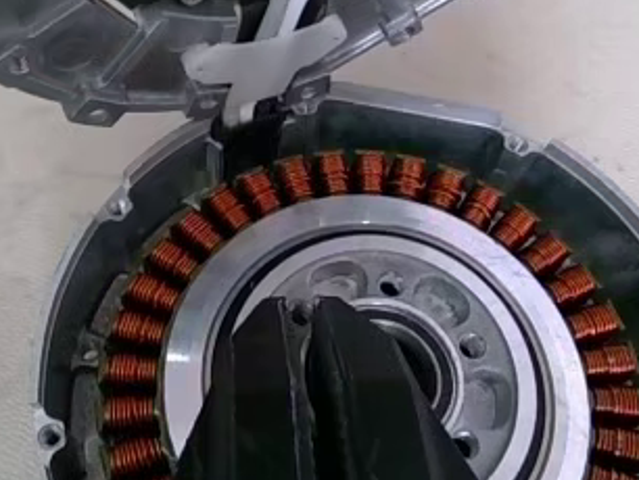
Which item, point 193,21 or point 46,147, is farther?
point 46,147

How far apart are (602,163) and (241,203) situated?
76 millimetres

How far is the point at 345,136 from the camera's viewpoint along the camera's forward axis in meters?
0.13

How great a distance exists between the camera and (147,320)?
4.48 inches

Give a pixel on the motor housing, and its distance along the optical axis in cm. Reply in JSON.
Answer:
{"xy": [598, 393], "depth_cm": 11.9}

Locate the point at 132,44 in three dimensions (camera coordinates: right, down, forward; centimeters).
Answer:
(-2.3, -2.4, 10.0)

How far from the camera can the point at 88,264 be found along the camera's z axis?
11.3 centimetres

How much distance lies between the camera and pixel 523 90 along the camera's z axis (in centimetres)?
17.0

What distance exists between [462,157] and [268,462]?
80mm

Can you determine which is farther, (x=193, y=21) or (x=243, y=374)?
(x=193, y=21)

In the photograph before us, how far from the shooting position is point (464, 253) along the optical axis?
12.4 cm

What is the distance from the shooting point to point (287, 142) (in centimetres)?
13.1

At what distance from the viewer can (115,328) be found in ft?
0.37

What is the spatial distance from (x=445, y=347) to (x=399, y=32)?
0.149ft

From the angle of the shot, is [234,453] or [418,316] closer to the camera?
[234,453]

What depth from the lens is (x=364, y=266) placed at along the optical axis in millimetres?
119

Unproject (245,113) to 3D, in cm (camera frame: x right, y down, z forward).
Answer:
(-1.1, -1.9, 12.2)
